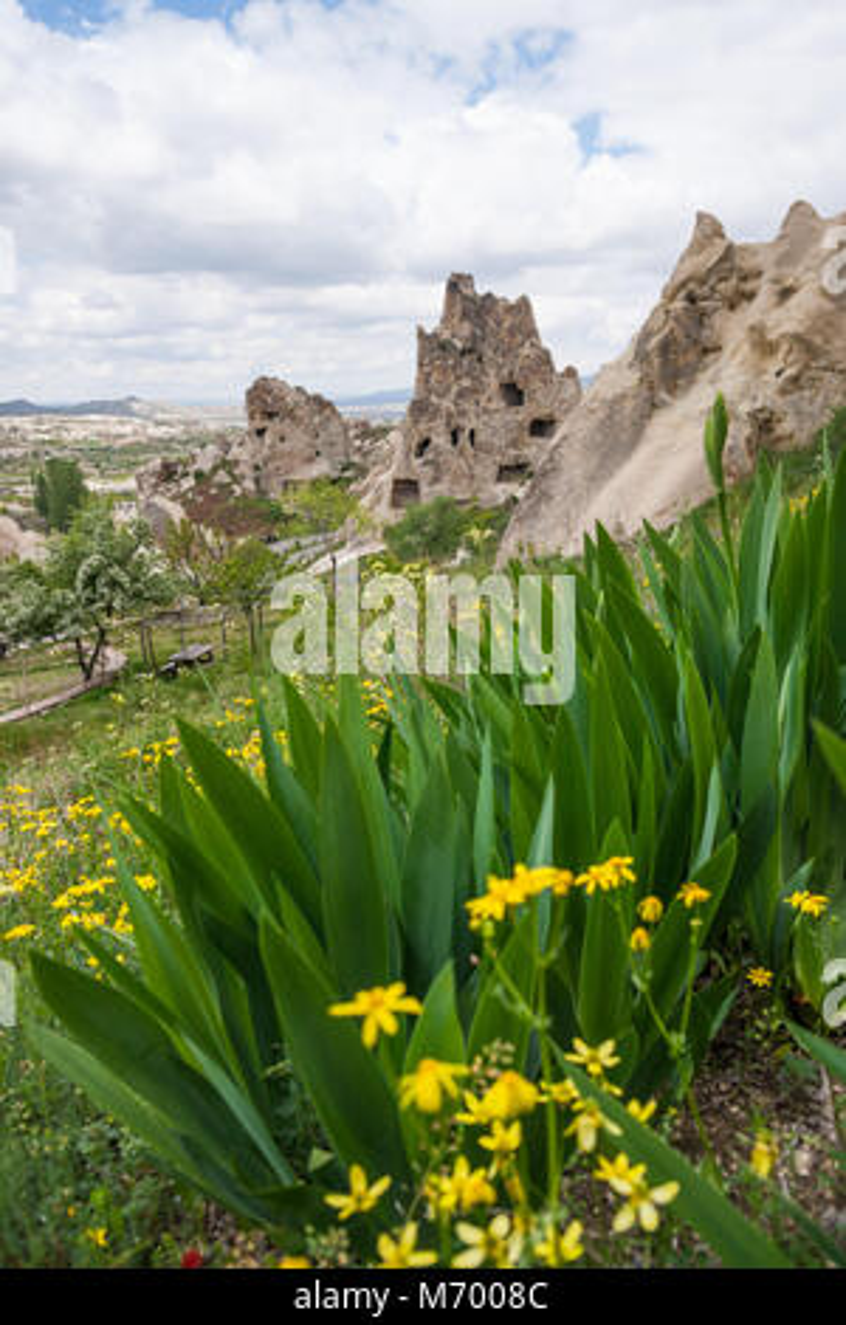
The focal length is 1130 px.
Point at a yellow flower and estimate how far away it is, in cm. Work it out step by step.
Position in the image: (379, 1010)
Endpoints: (331, 1016), (418, 1002)
Size in pixels = √((418 - 331)² + (1016 - 1002)²) = 88 px
Actual size ≈ 3.0 cm
Distance = focal length × actual size / size in pixels = 1130 × 3.0 / 88 = 38.5 cm
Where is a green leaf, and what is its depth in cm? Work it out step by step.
Position in the image: (334, 1061)
Endpoints: (263, 920), (396, 1179)
Size in pixels = √((396 - 263)² + (1179 - 920)²) = 291 px
Actual size ≈ 11.8 cm
Distance = focal length × actual size / size in pixels = 1130 × 11.8 / 291 = 45.8 cm
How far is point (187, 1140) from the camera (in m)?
0.511
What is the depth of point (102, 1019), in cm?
50.2
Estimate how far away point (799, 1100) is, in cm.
56.0
